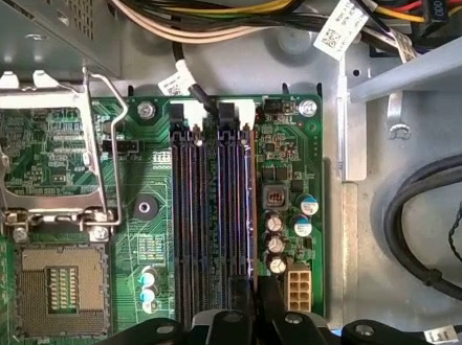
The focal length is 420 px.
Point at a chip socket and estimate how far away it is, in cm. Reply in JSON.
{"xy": [61, 280], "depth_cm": 18.4}
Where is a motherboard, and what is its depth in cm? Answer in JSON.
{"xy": [219, 197], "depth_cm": 17.8}
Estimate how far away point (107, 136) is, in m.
0.18
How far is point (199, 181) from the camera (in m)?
0.18
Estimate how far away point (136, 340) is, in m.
0.10
